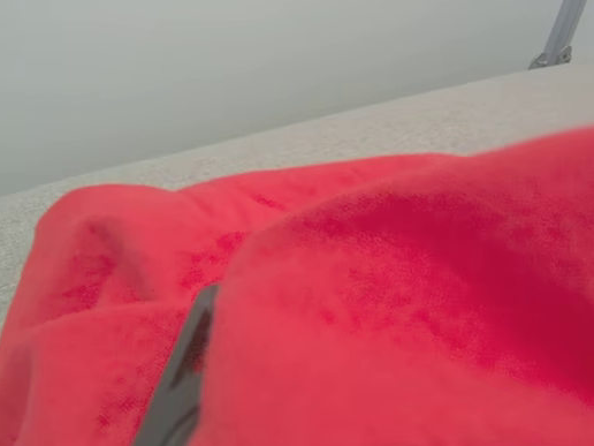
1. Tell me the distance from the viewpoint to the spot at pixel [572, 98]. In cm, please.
approximately 51.0 centimetres
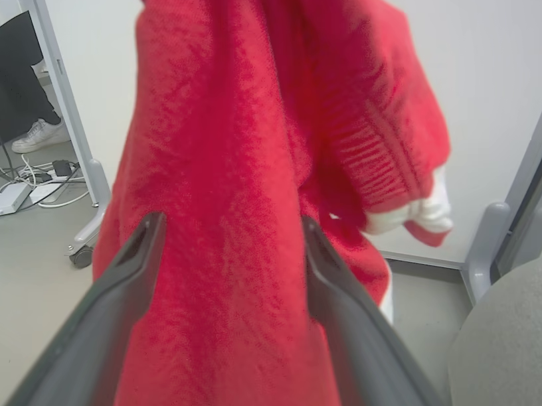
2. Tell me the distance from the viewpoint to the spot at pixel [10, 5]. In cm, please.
approximately 142.9 centimetres
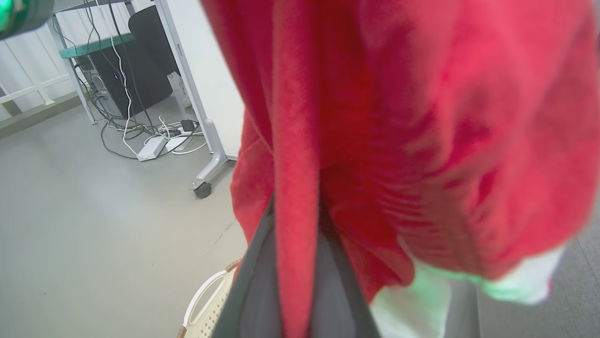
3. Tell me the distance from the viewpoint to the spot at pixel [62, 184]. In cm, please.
approximately 106.2 centimetres
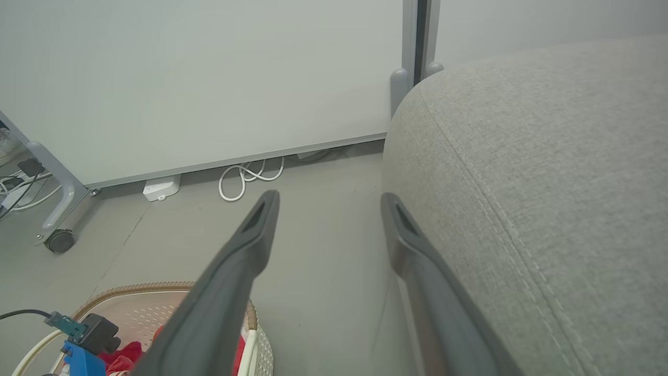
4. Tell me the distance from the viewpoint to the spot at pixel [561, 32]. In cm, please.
approximately 53.4 centimetres
